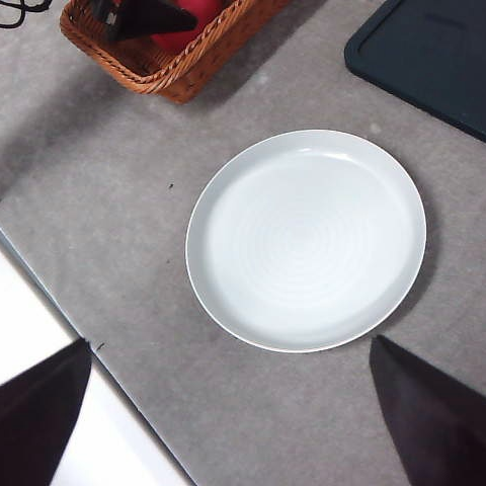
What does the arm have to do, in the gripper's frame, to bring its fingertips to the black tray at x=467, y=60 (cm)? A rough figure will do. Count right and down and forward as positive. 19, -7, 30
Which way should I jog the tool to line it up with the white plate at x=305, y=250, left or right? right
What distance along the pointing axis separates the jaws from the white plate (cm)? A rough figure will do. 23
